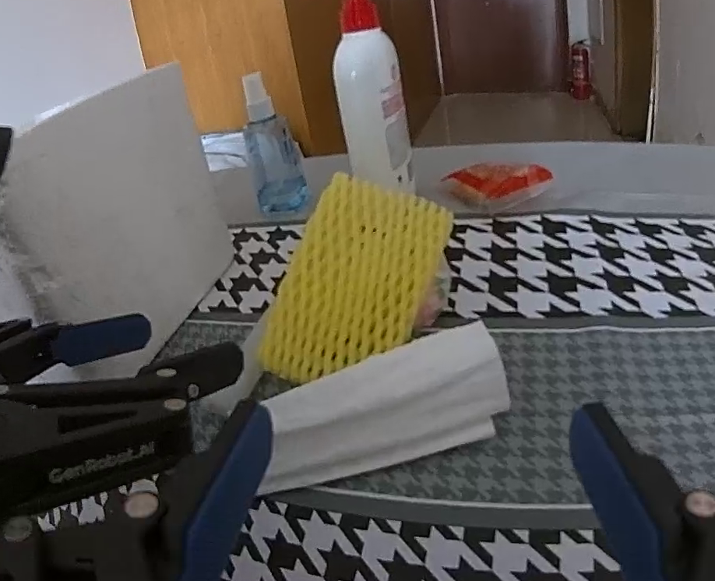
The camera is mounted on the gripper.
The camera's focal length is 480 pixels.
Between point (700, 78) and point (55, 263), the more distant from the lens is point (700, 78).
How much farther point (699, 44) is than point (82, 230) from the camera: 83.9 cm.
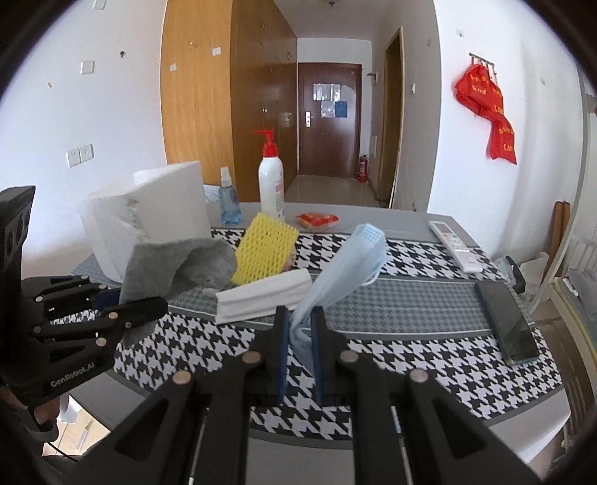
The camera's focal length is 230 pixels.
Between point (122, 243) and point (405, 94), the more distant from the lens is point (405, 94).
How much farther point (131, 179) is than point (407, 380) from the camera: 29.1 cm.
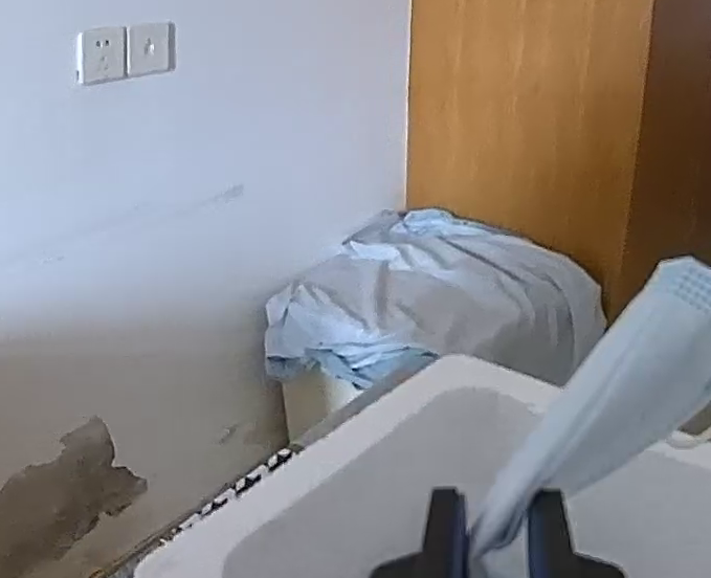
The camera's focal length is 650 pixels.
Between point (486, 190) and point (526, 301), the more distant from the lens is point (486, 190).
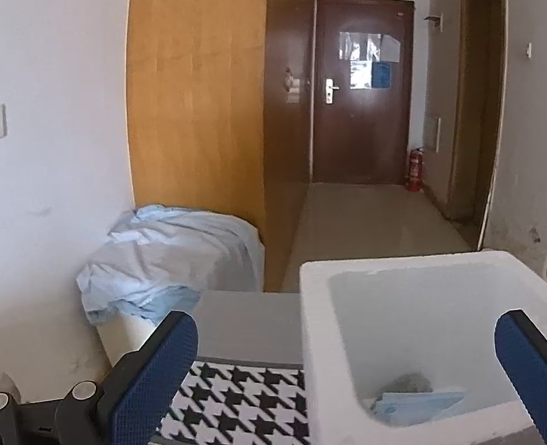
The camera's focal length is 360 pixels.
Between point (214, 283) and point (94, 426), the more distant from the lens is point (214, 283).
